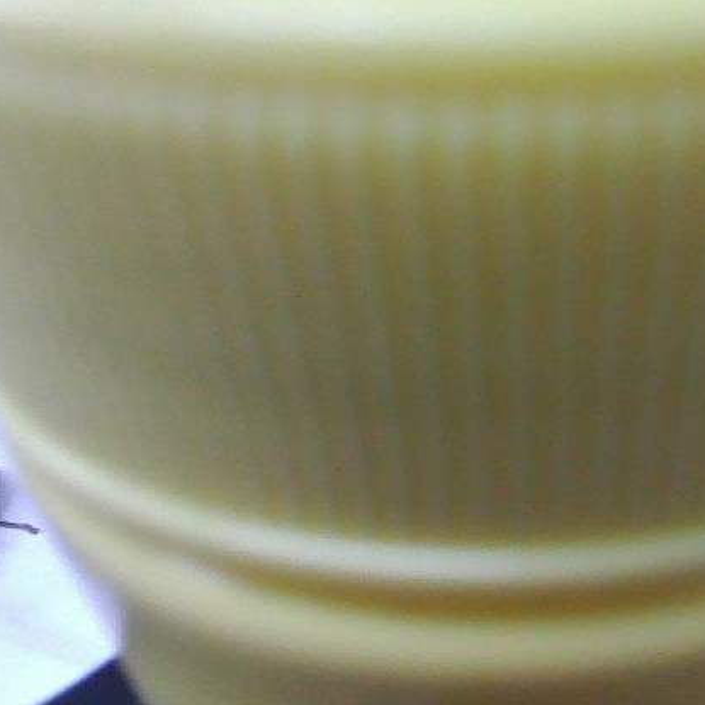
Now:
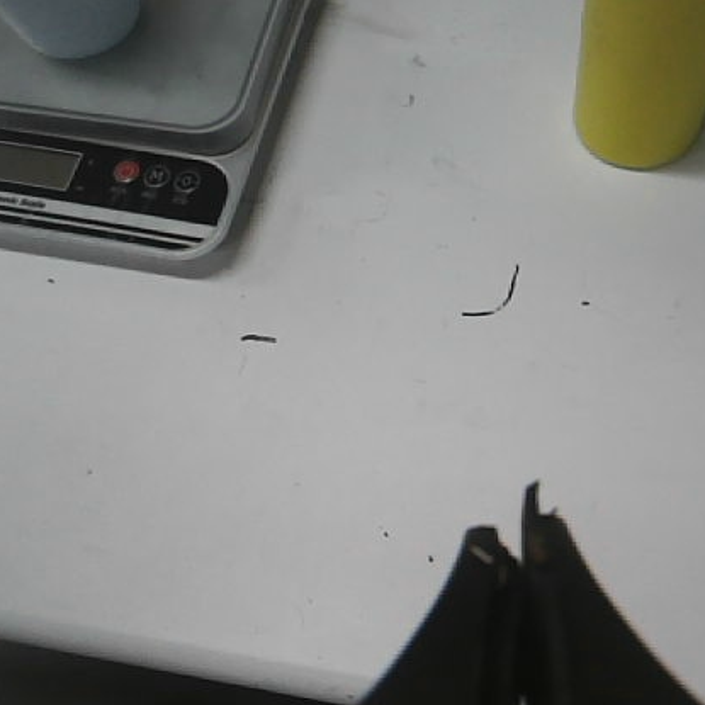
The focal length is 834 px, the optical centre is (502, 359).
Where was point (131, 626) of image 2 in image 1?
out of view
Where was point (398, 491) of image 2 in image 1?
out of view
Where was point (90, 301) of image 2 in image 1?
out of view
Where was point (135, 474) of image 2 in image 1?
out of view
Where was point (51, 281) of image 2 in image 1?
out of view
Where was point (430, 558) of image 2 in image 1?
out of view
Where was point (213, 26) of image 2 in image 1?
out of view
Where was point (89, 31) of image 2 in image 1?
out of view
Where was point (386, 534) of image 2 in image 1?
out of view
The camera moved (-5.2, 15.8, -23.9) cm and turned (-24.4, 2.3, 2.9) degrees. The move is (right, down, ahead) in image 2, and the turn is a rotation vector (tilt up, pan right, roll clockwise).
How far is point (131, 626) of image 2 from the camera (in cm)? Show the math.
Same point in image 1: out of view, so can't triangulate
Depth ≈ 32.9 cm
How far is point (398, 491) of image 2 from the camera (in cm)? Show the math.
Same point in image 1: out of view, so can't triangulate
Depth ≈ 34.9 cm
